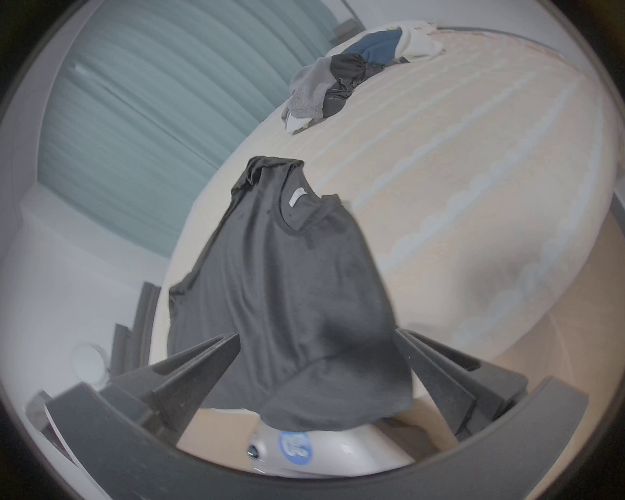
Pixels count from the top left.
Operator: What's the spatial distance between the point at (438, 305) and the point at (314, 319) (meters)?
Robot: My estimate is 0.098 meters.
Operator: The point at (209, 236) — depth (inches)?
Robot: That's 18.0 inches.
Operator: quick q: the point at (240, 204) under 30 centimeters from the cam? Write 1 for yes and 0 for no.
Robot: 0
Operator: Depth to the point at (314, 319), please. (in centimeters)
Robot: 14.1 centimeters from the camera.
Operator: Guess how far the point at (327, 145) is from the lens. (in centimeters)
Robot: I'd say 26.5 centimeters.
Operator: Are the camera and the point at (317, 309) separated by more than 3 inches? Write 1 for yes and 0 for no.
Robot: 1
